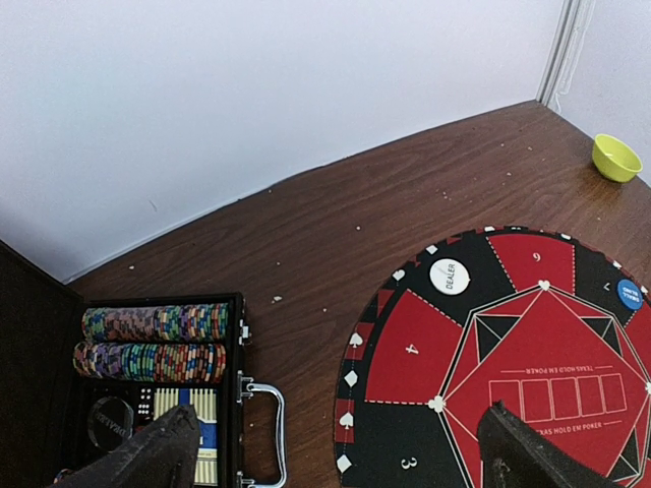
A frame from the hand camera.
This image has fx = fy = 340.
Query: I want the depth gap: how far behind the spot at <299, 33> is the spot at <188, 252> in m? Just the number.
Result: 0.061
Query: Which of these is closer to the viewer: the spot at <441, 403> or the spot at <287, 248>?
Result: spot at <441, 403>
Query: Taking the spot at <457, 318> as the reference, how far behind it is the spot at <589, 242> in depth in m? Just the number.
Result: 0.060
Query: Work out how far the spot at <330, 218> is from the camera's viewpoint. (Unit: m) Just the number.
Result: 0.446
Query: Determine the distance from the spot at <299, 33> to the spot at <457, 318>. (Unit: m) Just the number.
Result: 0.384
